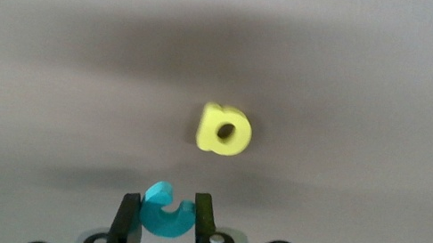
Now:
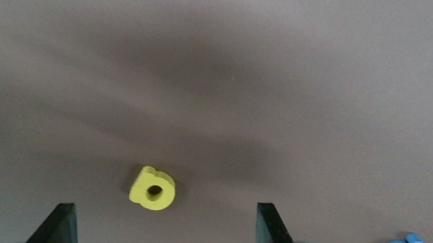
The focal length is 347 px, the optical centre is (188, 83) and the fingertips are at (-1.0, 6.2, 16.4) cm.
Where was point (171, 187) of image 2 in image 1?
[245, 122]
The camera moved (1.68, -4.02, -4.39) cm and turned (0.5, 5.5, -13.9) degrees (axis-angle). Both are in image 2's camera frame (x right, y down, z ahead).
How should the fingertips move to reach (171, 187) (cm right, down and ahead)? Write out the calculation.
In image 1: (245, 122)
Lens distortion: small
Corrected for the turn = (245, 122) rotated by (-0.5, -5.5, 13.9) degrees = (200, 133)
Shift in y = 133 − 187 = -54 px
Pixels from centre = 133 − 83 = 50 px
Depth = (focal length × move down − pixels from centre × move ahead) / shift = (347 × (-4.02) − 50 × (-4.39)) / (-54) = (-1394.94 − (-219.5)) / (-54) = -1175.44 / (-54) = 21.8 cm
Right of the camera = (x − centre x) × depth / focal length = (171 − 188) × 21.8 / 347 = -1.1 cm
Down from the camera = (y − centre y) × depth / focal length = (187 − 83) × 21.8 / 347 = 6.5 cm
From the fingertips = (right, down, depth) − fingertips = (-1.1, 6.5, 21.8) − (-1.0, 6.2, 16.4) = (-0.1, 0.3, 5.4) cm
Between the fingers? no
